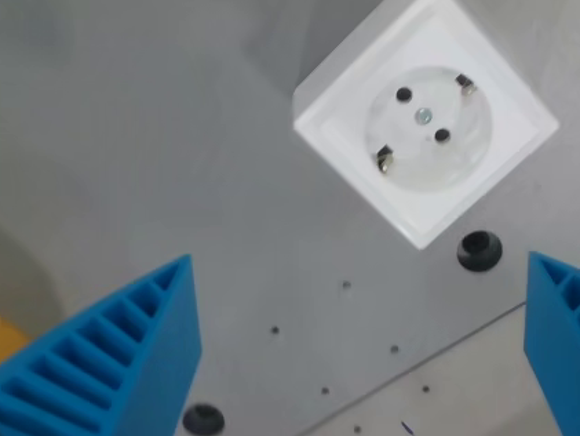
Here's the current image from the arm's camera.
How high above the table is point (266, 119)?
Roughly 0.0 cm.
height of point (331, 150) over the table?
Roughly 4.9 cm.
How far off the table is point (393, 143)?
Roughly 3.7 cm.
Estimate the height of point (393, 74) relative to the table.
Roughly 5.0 cm.
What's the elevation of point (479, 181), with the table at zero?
Roughly 5.1 cm.
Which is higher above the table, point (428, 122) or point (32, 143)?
Point (428, 122).
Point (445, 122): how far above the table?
Roughly 3.3 cm.
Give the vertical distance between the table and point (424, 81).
Roughly 3.4 cm.
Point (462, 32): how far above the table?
Roughly 4.9 cm.
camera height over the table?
Roughly 30.4 cm.
